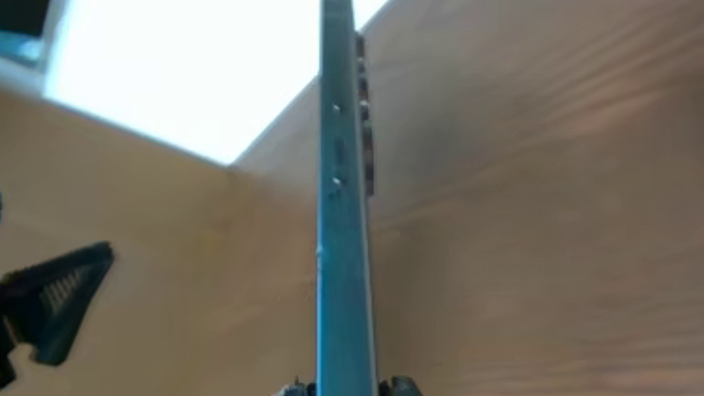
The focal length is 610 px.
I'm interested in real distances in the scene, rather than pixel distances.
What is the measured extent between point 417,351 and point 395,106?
28.1 cm

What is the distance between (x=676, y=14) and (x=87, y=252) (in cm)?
38.9

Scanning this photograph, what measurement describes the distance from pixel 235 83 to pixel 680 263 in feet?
2.455

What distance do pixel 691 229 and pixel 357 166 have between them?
277 mm

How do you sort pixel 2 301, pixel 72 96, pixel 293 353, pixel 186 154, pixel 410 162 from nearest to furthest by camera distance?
pixel 2 301 < pixel 410 162 < pixel 293 353 < pixel 72 96 < pixel 186 154

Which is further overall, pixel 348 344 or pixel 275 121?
pixel 275 121

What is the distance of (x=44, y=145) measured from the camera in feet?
3.231

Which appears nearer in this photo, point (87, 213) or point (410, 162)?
point (410, 162)

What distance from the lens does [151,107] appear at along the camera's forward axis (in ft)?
3.360

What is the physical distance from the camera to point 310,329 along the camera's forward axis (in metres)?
0.653

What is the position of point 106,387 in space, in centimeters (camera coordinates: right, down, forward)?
(-38.0, 29.2, 91.7)

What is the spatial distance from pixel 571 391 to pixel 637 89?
0.190 meters

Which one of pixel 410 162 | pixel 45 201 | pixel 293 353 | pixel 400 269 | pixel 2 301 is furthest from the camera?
pixel 45 201

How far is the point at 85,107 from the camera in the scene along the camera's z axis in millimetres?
1045

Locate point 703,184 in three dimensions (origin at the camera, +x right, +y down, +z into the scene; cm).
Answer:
(18.6, -0.7, 32.7)

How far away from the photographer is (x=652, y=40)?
0.389 m

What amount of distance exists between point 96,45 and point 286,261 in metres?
0.451

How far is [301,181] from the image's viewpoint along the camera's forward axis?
819mm

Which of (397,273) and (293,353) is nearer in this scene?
(397,273)

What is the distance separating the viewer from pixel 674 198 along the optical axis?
338mm

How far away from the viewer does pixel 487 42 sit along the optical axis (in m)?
0.549

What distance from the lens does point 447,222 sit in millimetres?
508

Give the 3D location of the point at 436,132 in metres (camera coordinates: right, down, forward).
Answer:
(0.078, -0.061, 0.570)
